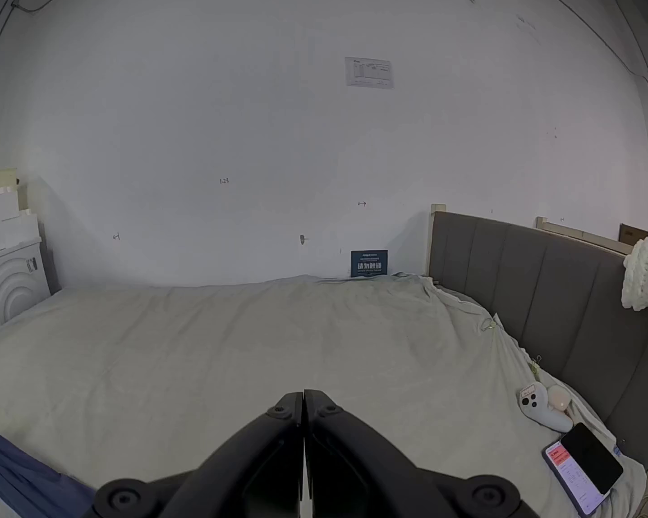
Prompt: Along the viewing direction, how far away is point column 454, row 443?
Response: 306 millimeters

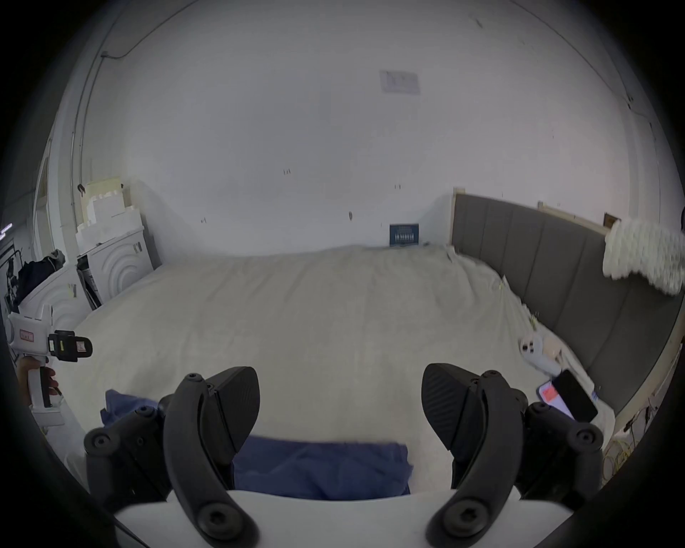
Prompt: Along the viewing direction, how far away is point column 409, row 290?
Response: 651 millimeters

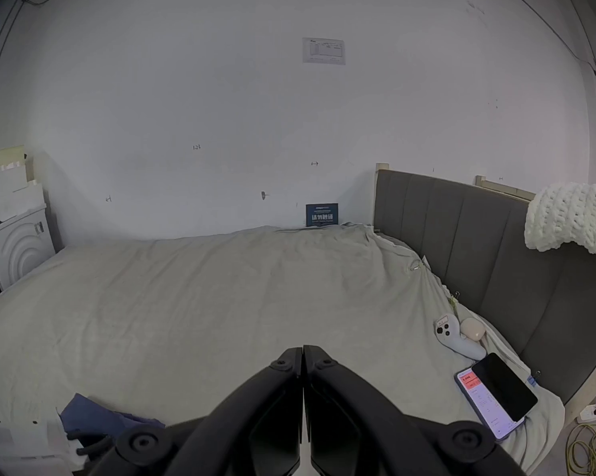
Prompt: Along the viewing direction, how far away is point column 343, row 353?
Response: 400 millimeters

